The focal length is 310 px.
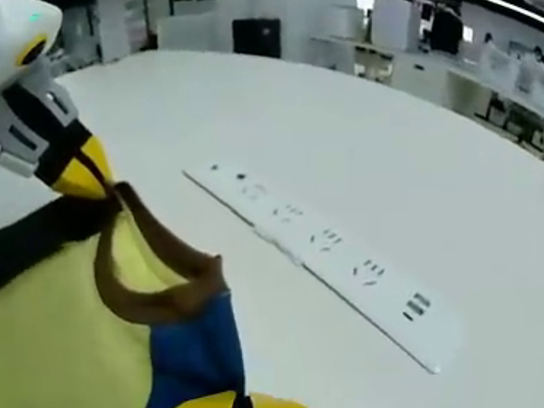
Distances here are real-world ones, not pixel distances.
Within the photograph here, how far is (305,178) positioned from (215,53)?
41.80 inches

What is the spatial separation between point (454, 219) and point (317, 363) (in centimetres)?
20.6

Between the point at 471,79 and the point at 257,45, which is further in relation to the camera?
the point at 257,45

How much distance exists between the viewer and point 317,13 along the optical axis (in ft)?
7.829

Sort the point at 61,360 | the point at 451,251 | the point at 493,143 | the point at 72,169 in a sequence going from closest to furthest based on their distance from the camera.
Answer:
the point at 61,360
the point at 72,169
the point at 451,251
the point at 493,143

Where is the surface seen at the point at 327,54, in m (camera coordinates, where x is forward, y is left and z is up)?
(2.605, -0.527, 1.401)

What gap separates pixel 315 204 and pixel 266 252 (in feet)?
0.244

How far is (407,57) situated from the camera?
1.760 metres

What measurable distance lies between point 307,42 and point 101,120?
2.443 meters

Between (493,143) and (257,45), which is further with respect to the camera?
(257,45)

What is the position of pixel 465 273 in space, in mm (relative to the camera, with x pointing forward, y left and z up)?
(208, -157, -47)

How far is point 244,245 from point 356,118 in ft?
1.097

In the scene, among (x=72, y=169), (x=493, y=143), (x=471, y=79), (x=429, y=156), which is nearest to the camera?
(x=72, y=169)

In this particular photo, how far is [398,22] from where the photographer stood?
1.746 meters

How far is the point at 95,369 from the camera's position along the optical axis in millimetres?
134

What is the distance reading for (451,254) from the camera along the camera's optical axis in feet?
0.739

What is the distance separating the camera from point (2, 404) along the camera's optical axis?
0.333 ft

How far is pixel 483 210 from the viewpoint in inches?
11.13

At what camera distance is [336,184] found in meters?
0.303

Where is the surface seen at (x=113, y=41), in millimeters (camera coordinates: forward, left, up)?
(5649, 3398, 3880)

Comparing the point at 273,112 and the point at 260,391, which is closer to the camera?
the point at 260,391

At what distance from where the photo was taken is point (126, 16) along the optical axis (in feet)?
18.154

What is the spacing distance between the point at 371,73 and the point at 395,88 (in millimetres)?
1146
